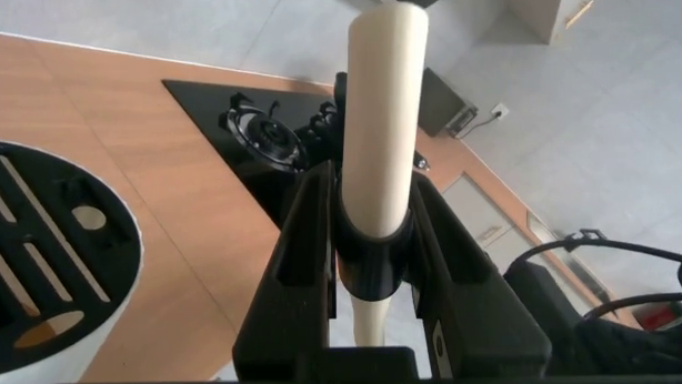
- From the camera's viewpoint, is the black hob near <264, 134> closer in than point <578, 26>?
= yes
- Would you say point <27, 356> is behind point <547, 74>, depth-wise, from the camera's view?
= no
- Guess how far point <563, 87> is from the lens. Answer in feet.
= 5.5
